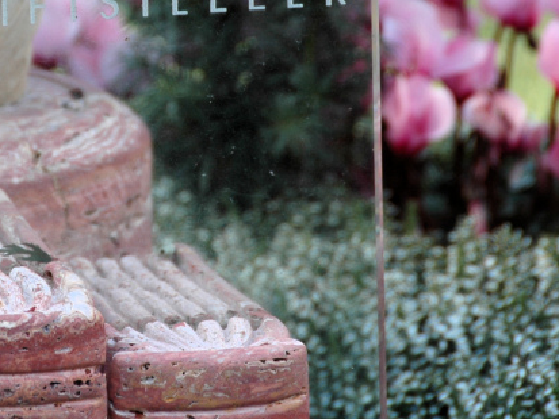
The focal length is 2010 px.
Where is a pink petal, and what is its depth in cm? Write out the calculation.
Position in the image: (416, 114)
Edge pixels: (401, 153), (428, 80)
Size in pixels = sqrt((428 - 401)**2 + (153 - 80)**2) = 78 px
True size ~ 5.0 cm
Distance = focal length * true size / size in pixels = 2010 * 5.0 / 78 = 128.8 cm
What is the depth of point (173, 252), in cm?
108.8
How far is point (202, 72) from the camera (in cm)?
108.4
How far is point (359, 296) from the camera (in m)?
1.116
